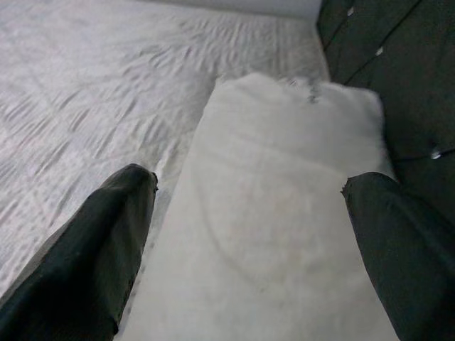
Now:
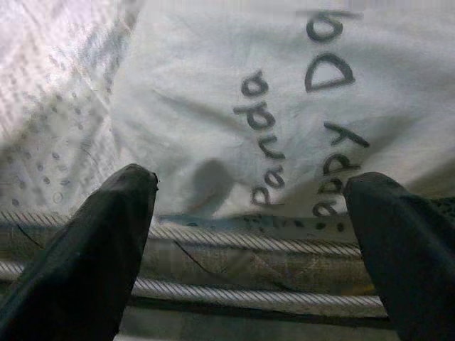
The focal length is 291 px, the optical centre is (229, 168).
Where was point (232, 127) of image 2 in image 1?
out of view
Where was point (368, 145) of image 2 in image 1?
out of view
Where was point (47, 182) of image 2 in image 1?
out of view
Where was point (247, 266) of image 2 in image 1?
out of view
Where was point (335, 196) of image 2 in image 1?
out of view
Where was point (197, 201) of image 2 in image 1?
out of view
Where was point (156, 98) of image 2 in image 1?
out of view
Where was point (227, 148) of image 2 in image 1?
out of view
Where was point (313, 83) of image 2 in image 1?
out of view
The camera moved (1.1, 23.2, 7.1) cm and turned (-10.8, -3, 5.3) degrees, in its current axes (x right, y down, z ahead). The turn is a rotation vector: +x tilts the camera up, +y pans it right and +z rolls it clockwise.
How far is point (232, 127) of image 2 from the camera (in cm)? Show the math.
In image 1: out of view, so can't triangulate
Depth ≈ 17.2 cm
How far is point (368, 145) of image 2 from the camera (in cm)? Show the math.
In image 1: out of view, so can't triangulate
Depth ≈ 14.7 cm
